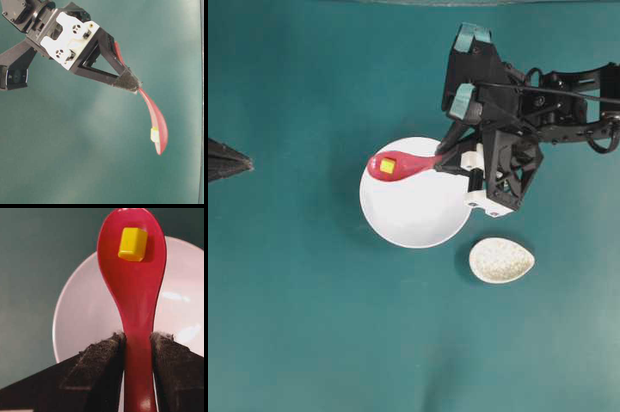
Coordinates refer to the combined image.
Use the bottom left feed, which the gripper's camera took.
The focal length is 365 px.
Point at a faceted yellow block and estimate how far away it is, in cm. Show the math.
Position in the image: (132, 244)
Edges: (120, 242), (145, 246)
Size in the image = √((145 − 120)² + (246 − 242)²) = 25 px
Real size ≈ 1.2 cm
Distance from the camera = focal length × real size / size in the image = 365 × 1.2 / 25 = 17.5 cm
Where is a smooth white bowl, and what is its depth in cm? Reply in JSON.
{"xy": [201, 311], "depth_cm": 32.1}
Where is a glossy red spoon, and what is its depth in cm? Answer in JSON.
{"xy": [134, 282], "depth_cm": 17.1}
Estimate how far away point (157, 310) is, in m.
0.34
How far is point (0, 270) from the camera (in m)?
0.38
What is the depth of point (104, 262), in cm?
17.4
